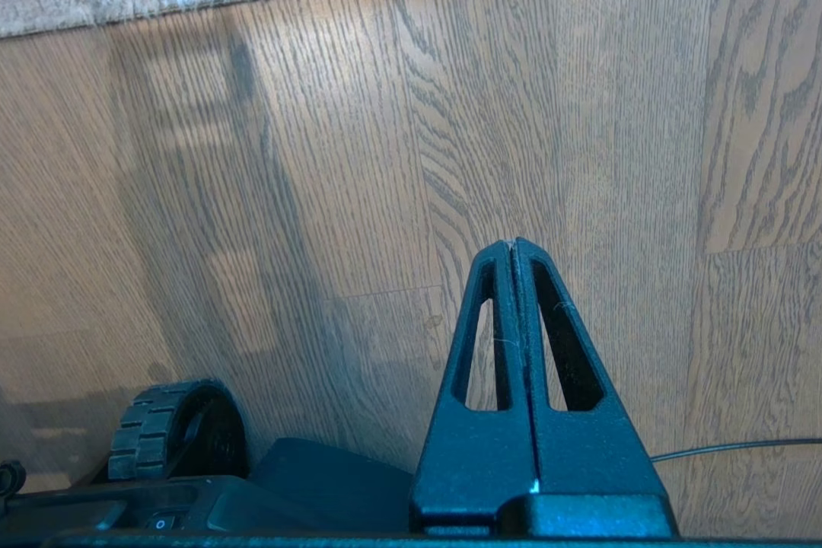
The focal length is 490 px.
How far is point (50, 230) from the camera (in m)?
0.477
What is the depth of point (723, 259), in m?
0.476
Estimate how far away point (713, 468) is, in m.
0.583
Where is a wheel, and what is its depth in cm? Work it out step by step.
Location: (180, 436)
Edge pixels: (115, 432), (242, 427)
Size in the image = sqrt((242 - 115)**2 + (432 - 427)**2) = 127 px
Real size ~ 12.0 cm
Depth = focal length * real size / size in the image = 490 * 12.0 / 127 = 46.3 cm
